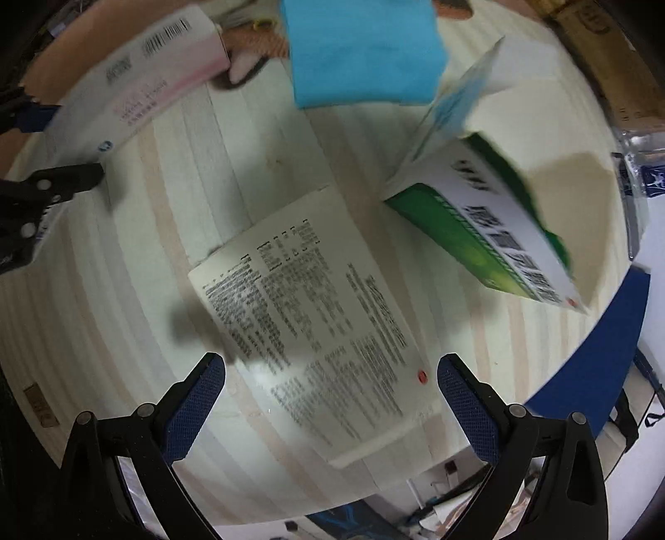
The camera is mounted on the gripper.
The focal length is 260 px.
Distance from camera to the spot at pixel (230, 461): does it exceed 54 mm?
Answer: yes
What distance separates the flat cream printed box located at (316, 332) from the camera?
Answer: 122 mm
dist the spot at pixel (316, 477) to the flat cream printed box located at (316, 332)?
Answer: 109 mm
